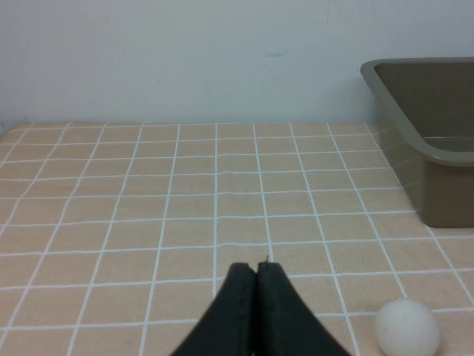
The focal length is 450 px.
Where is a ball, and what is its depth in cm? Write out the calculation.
Location: (407, 325)
Edge pixels: (375, 328), (438, 328)
Apparent size = 438 - 375 = 63 px
Real size ≈ 3.8 cm
Distance from the camera = focal length · real size / apparent size = 450 · 3.8 / 63 = 27.1 cm
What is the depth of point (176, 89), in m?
0.57
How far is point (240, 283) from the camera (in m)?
0.10
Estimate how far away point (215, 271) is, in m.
0.36
